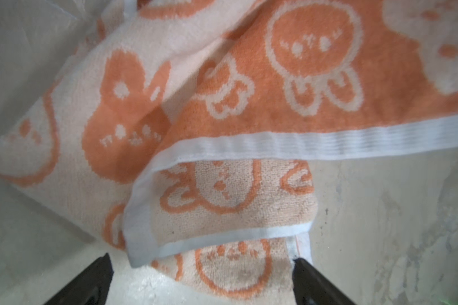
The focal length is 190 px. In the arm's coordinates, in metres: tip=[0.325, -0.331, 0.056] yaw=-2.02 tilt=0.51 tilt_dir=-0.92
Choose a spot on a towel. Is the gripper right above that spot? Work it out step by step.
Towel: at (233, 270)
Going straight down, the gripper lands at: (190, 248)
Error right in the image ~ 0.029 m
Error up in the image ~ -0.016 m
Image right, in the arm's axes = (cos(yaw), sin(yaw)) = (cos(-2.02), sin(-2.02)) = (-0.434, -0.901)
Image up, in the arm's axes = (-sin(yaw), cos(yaw)) = (0.901, -0.434)
Move = error right * image right + error up * image up = 0.029 * (-0.434, -0.901) + (-0.016) * (0.901, -0.434) = (-0.027, -0.019) m
Target = tip + move = (0.325, -0.331) + (-0.027, -0.019) = (0.298, -0.350) m
Distance to move = sqrt((-0.027)**2 + (-0.019)**2) = 0.033 m
Lined up (within 0.02 m)? 0.033 >= 0.02, so no
